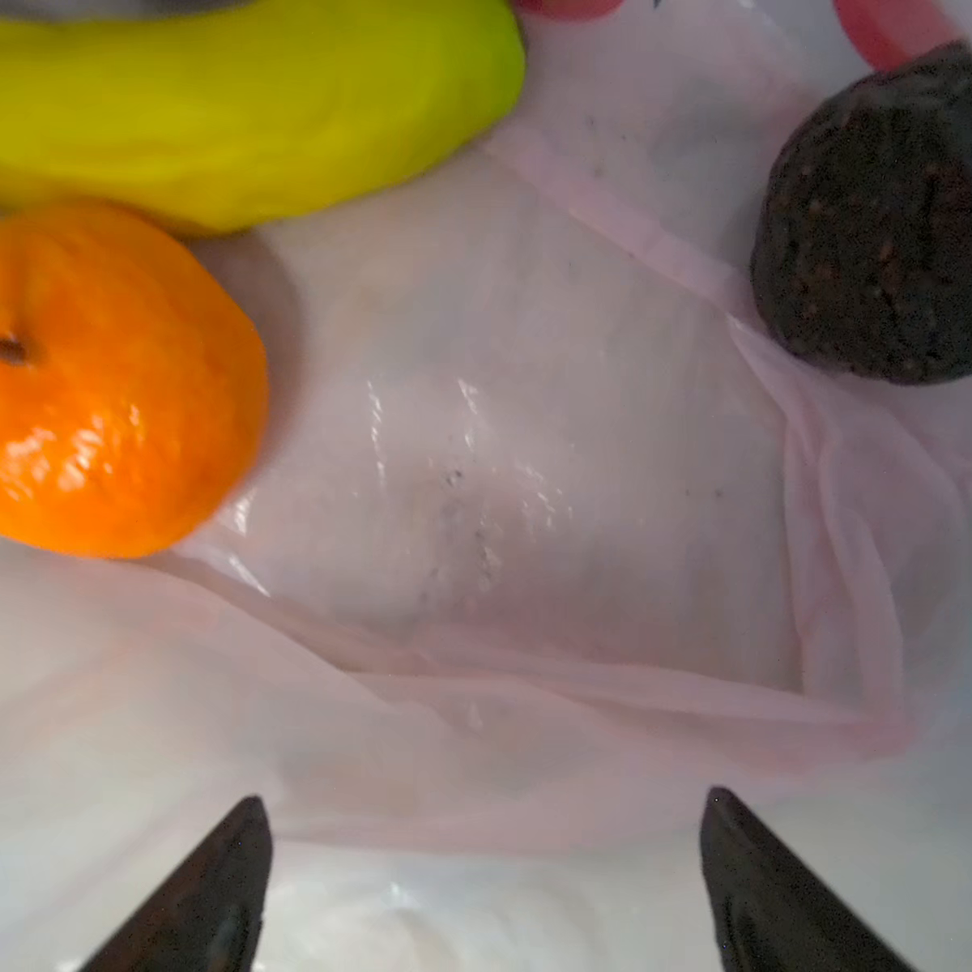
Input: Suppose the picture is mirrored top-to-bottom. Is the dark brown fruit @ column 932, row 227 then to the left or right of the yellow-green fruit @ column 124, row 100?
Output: right
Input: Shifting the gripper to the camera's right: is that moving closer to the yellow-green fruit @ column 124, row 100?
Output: no
